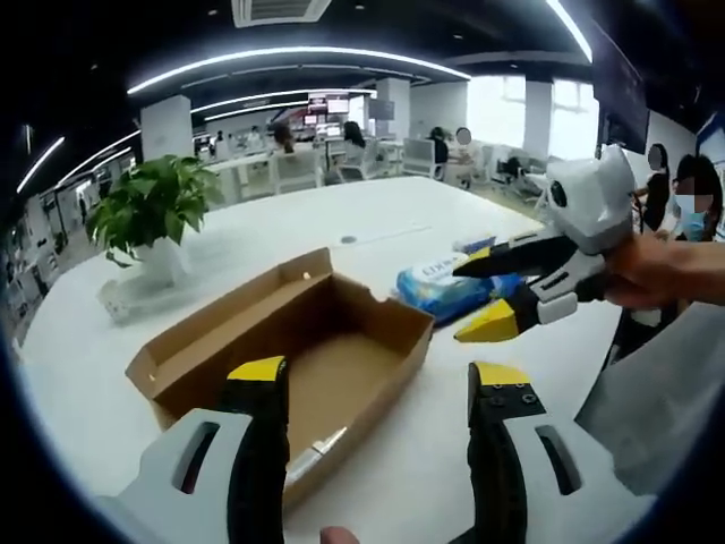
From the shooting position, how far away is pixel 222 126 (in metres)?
4.680

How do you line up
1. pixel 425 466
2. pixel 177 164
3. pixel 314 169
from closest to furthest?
pixel 425 466, pixel 177 164, pixel 314 169

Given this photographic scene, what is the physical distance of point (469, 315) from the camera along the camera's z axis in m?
0.371

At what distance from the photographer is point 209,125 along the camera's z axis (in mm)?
4474

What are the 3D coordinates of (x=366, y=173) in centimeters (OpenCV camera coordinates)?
(-7.5, -106.8, 275.2)

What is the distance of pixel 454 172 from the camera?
302.2 cm

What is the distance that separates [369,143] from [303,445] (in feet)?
9.687

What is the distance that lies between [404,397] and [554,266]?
22.2 centimetres

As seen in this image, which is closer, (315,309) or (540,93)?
(315,309)

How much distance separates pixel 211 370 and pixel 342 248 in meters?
0.414

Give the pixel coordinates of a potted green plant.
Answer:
[145, 215]

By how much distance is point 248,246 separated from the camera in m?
0.581

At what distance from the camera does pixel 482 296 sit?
0.376 meters

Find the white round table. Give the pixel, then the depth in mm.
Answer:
[454,431], 211 mm

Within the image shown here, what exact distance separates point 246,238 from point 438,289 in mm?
553

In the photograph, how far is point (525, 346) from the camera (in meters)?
0.304

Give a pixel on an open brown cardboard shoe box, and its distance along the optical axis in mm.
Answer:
[297,355], 303 mm

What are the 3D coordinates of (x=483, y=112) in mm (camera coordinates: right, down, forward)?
(2620, -3562, 4445)

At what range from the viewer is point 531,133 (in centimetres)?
368.4

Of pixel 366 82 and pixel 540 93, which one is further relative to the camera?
pixel 366 82
